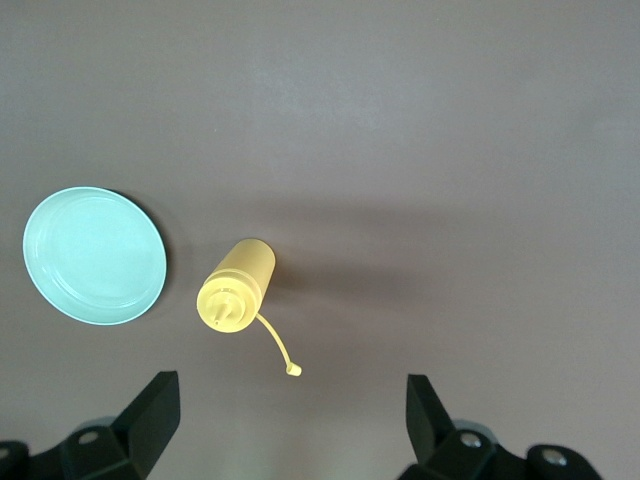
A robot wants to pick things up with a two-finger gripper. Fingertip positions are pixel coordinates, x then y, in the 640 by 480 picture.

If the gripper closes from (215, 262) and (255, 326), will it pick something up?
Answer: Yes

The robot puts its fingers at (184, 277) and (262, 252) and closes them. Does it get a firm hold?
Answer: No

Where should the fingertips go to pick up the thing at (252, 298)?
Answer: [[216, 260], [247, 330]]

